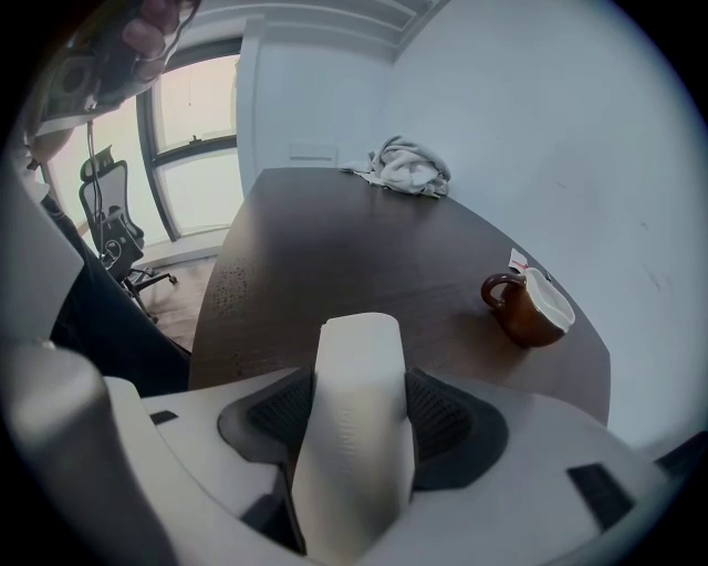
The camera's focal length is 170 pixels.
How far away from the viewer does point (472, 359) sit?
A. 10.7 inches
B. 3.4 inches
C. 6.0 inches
C. 6.0 inches
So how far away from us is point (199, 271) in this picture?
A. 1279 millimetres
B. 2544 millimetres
A. 1279 millimetres
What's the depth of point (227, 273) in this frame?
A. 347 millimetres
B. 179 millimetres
B. 179 millimetres
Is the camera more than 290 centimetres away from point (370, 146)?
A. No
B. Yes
A. No
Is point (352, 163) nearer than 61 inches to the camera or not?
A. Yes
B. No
A. Yes
